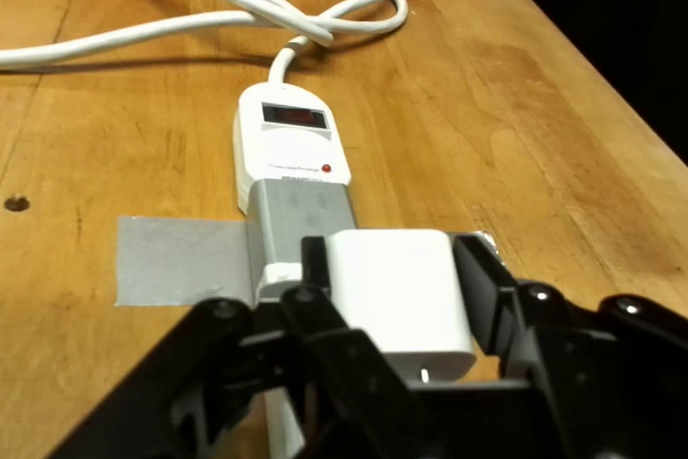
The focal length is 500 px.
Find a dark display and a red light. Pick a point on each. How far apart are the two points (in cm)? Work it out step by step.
Dark display: pixel (293, 116), depth ≈ 24.0 cm
Red light: pixel (327, 167), depth ≈ 22.8 cm
Difference across the image ≈ 3.1 cm
Depth difference = 24.0 - 22.8 = 1.2 cm
Total distance = sqrt(difference across the image^2 + depth difference^2) = sqrt(3.1^2 + 1.2^2) = 3.3 cm
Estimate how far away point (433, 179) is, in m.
0.293
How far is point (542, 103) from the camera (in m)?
0.398
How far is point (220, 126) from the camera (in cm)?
27.5
